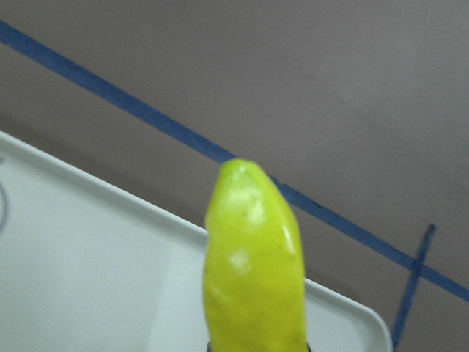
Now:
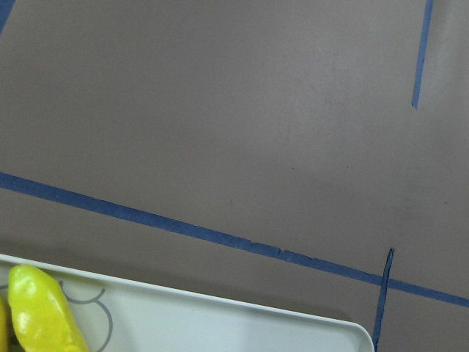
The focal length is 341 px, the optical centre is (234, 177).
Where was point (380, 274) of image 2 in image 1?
[412, 255]
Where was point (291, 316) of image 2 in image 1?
hidden
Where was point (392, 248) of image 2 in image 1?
[432, 225]
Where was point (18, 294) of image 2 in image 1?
moved
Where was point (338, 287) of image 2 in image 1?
[352, 256]
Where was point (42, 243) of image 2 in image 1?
out of view
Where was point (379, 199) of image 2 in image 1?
[425, 155]
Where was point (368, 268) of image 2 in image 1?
[398, 242]
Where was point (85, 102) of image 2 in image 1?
out of view
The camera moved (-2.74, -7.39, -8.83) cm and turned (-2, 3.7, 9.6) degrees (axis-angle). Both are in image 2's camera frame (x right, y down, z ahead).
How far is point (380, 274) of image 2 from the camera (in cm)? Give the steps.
In image 1: (412, 255)
Lens distortion: small
With the camera's turn undone = (412, 255) rotated by (2, -3.7, -9.6) degrees = (393, 213)
Shift in y = 213 − 274 = -61 px
Pixels from centre = 213 − 177 = 36 px
Depth = (focal length × move down − pixels from centre × move ahead) ÷ shift = (341 × (-7.39) − 36 × (-8.83)) ÷ (-61) = (-2519.99 − (-317.88)) ÷ (-61) = -2202.11 ÷ (-61) = 36.1 cm
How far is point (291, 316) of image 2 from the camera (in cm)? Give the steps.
In image 1: hidden, so can't triangulate
Estimated depth ≈ 30.7 cm
